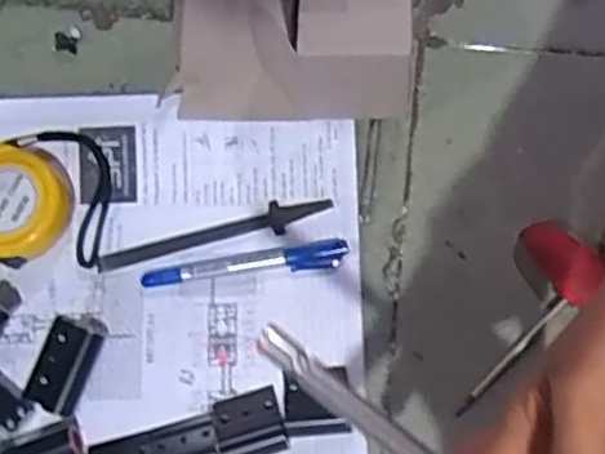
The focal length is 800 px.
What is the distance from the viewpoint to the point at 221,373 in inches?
19.54

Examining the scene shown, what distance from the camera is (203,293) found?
1.661 ft

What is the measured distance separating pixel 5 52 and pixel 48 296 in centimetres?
17.6

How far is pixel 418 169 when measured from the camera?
1.728 ft

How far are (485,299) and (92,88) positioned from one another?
297 mm

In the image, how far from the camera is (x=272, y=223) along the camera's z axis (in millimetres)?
520

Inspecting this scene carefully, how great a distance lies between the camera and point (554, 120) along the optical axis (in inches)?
20.87

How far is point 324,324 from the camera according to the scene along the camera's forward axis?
499 millimetres

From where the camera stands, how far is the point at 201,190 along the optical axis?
0.526 metres

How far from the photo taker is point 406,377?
1.629 ft

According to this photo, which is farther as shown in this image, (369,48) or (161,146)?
(161,146)

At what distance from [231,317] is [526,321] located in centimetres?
18.5

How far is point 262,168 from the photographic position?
1.718 ft

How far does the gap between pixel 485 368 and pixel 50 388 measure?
26.9 cm

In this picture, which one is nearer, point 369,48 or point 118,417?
point 369,48

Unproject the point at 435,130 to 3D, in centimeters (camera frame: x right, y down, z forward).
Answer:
(8.9, -6.4, 53.2)

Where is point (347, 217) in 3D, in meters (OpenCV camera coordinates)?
(0.029, -0.006, 0.518)

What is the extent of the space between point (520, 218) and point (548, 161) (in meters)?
0.044

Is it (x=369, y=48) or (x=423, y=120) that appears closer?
(x=369, y=48)

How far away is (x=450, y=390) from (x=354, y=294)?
84 millimetres

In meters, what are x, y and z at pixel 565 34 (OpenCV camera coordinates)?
(0.179, -0.131, 0.540)
